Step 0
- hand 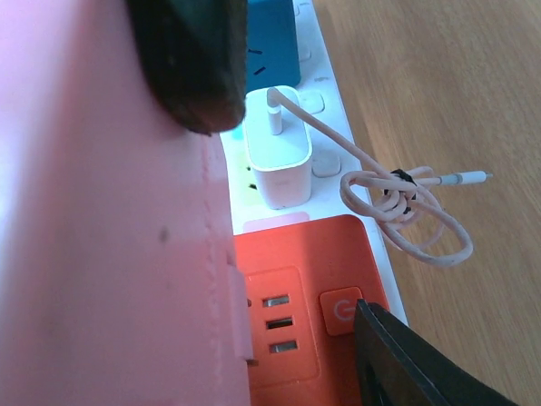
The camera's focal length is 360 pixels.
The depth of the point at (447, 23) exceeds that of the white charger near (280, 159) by 117 mm.
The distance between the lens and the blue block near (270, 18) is 169 mm.
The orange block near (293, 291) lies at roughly 105 mm from the camera.
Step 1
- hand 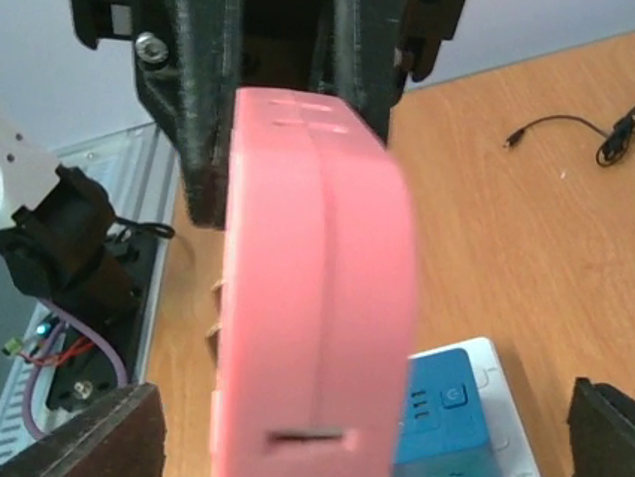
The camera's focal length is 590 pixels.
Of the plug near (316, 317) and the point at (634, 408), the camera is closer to the plug near (316, 317).
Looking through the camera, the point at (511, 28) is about 711 mm away.
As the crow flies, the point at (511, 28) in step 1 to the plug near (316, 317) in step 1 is 755 mm.
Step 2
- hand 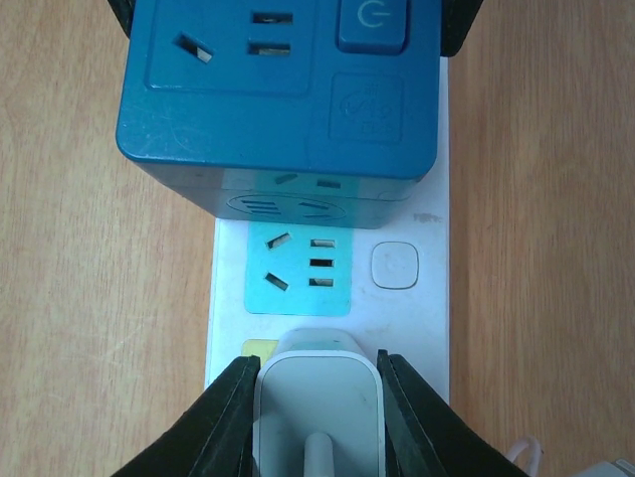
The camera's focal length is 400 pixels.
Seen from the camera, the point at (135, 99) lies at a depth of 72 mm.
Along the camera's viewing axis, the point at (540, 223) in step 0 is 195 mm out.
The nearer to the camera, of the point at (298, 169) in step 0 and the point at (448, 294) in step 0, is the point at (298, 169) in step 0.
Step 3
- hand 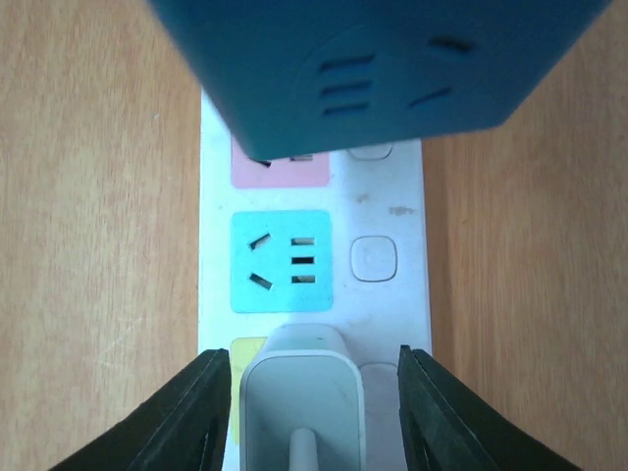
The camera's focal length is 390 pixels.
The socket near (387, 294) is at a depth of 128 mm.
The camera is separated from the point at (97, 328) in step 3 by 156 mm.
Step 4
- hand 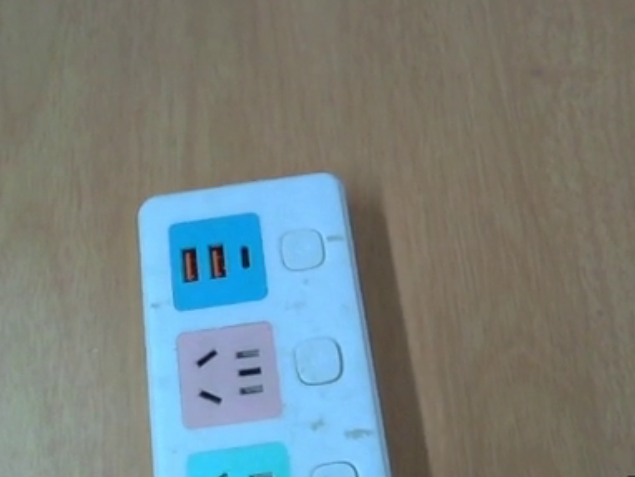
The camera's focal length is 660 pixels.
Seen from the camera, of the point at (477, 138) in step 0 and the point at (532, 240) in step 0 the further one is the point at (477, 138) in step 0.
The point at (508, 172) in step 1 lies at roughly 545 mm from the camera.
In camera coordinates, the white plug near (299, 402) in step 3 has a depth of 83 mm.
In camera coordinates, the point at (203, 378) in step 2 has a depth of 152 mm.
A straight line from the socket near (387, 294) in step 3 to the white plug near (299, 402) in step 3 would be 55 mm long.
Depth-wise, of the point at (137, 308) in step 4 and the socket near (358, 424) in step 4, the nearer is the socket near (358, 424) in step 4.
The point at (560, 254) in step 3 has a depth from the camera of 159 mm.
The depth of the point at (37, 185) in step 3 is 163 mm.
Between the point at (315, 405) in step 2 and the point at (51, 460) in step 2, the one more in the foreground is the point at (315, 405) in step 2.
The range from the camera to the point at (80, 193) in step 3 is 162 mm.
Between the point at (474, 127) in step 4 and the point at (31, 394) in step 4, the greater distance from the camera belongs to the point at (474, 127) in step 4.
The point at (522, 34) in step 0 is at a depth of 252 mm.
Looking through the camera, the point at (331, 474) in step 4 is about 208 mm away.
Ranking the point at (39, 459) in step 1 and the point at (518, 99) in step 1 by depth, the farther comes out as the point at (518, 99) in step 1.
